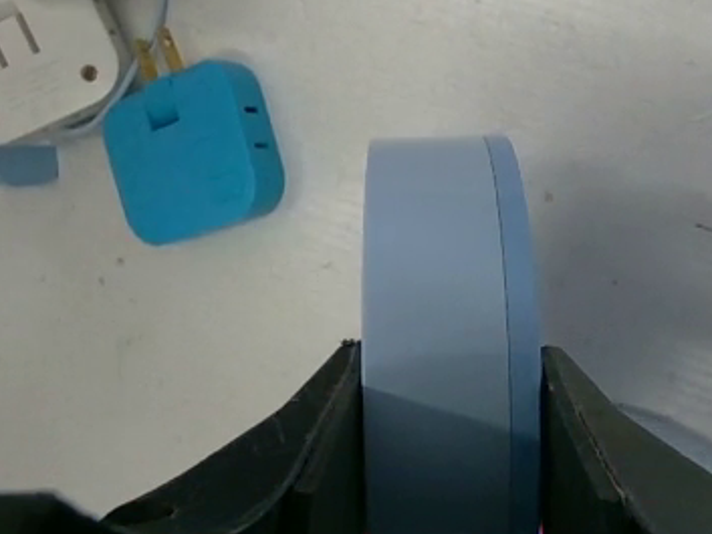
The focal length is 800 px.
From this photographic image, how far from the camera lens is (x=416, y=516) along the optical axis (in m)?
0.122

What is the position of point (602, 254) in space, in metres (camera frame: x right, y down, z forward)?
(0.071, -0.003, 0.223)

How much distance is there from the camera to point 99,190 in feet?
1.094

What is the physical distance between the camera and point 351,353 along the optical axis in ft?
0.458

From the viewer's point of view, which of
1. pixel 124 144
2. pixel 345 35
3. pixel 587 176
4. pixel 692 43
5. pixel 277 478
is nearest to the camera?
pixel 277 478

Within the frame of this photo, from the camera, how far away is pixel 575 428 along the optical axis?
0.100m

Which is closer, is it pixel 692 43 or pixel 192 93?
pixel 692 43

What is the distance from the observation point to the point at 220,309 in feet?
1.011

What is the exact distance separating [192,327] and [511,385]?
8.57 inches

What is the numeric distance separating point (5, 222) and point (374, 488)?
29.8cm

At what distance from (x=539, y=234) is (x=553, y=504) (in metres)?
0.126

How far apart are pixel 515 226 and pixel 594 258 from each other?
0.351 ft

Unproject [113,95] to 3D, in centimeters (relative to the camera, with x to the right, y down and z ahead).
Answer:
(-8.7, -6.3, 30.3)

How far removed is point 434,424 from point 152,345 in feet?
0.762

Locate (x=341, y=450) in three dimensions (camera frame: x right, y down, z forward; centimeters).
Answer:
(-0.2, 2.4, 10.5)

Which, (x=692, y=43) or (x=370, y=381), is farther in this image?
(x=692, y=43)

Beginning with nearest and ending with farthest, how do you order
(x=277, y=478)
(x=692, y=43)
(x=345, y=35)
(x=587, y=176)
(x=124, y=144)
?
(x=277, y=478)
(x=692, y=43)
(x=587, y=176)
(x=345, y=35)
(x=124, y=144)

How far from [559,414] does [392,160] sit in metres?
0.055

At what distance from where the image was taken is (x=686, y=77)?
0.202 metres

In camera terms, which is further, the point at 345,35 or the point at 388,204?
the point at 345,35

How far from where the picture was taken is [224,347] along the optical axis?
31.1 centimetres

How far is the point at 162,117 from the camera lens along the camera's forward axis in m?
0.288

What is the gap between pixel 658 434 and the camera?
0.222 metres
